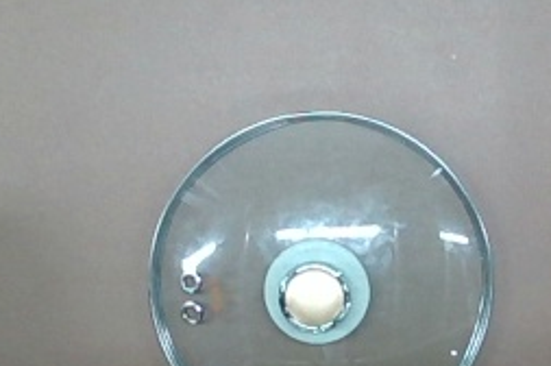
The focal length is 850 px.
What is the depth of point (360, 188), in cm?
58.8
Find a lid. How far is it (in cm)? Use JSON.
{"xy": [321, 264], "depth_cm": 55.3}
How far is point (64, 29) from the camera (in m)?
0.575
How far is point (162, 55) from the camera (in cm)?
57.7
